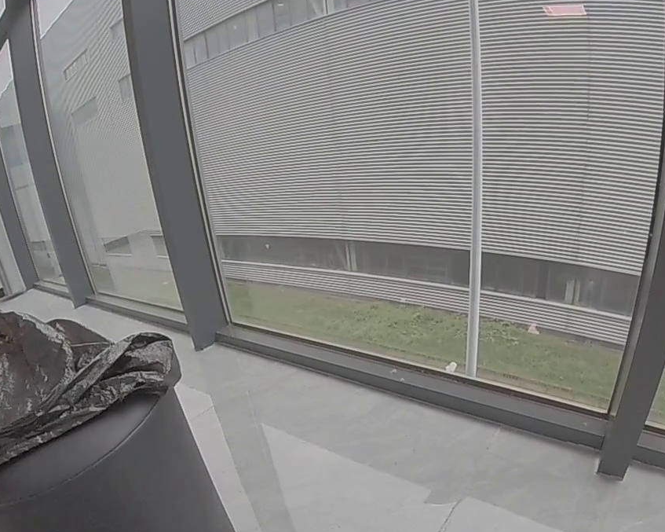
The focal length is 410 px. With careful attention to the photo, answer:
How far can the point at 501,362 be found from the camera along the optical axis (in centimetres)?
98.0

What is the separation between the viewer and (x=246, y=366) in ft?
4.574

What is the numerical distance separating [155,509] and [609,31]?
1.078 metres

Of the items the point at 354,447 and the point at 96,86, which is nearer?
the point at 354,447

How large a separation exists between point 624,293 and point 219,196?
125.8cm

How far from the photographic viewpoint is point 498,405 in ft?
3.118

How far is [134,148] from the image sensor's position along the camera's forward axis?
1654 millimetres

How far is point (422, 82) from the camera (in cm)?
92.0

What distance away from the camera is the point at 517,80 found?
31.30 inches

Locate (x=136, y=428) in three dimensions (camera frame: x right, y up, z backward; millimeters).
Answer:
(-220, -166, -399)

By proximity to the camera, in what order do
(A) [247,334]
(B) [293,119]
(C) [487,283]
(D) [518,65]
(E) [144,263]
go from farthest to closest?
(E) [144,263], (A) [247,334], (B) [293,119], (C) [487,283], (D) [518,65]

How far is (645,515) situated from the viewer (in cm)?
59.0

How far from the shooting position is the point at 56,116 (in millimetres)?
2090

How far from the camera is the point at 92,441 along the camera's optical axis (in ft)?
1.211

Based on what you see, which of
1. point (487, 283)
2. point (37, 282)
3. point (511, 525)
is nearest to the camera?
point (511, 525)

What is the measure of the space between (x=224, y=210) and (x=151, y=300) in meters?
0.792

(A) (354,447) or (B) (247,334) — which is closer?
(A) (354,447)

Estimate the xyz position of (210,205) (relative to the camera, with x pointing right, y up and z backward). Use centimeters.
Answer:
(-43.5, 22.6, -148.2)

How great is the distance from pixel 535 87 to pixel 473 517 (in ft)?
2.932

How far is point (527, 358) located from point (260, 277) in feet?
3.004

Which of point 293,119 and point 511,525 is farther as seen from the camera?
point 293,119

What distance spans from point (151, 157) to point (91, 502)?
1277mm

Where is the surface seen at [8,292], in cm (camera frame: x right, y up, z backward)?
(-286.0, -6.7, -312.7)
